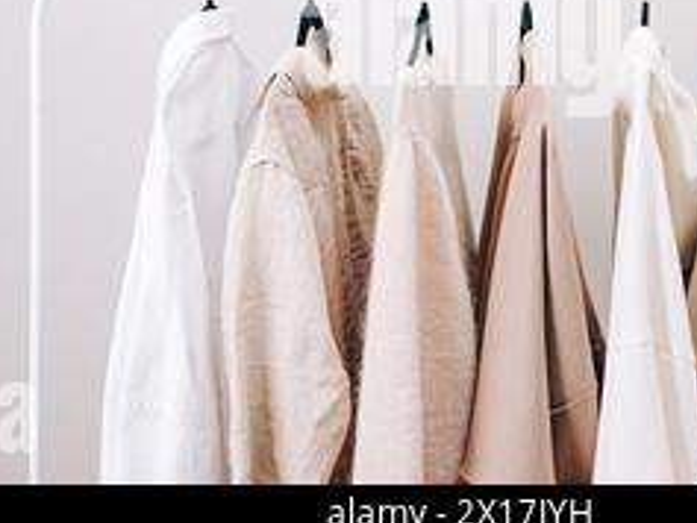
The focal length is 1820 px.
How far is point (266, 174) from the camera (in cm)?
198.1
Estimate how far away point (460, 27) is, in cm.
280.8
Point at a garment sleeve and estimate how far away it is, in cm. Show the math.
Pixel: (277, 339)
Opposite edges: (266, 163), (289, 483)
Size in the image = √((289 − 266)² + (483 − 163)²) = 321 px
Physical size ≈ 34.8 cm
Depth = focal length × physical size / size in the image = 1820 × 34.8 / 321 = 197.3 cm
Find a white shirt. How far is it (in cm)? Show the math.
Pixel: (177, 268)
Opposite edges: (148, 480), (219, 10)
Size in the image = √((219 − 148)² + (480 − 10)²) = 475 px
Physical size ≈ 52.7 cm
Depth = focal length × physical size / size in the image = 1820 × 52.7 / 475 = 201.9 cm
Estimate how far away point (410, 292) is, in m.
1.950
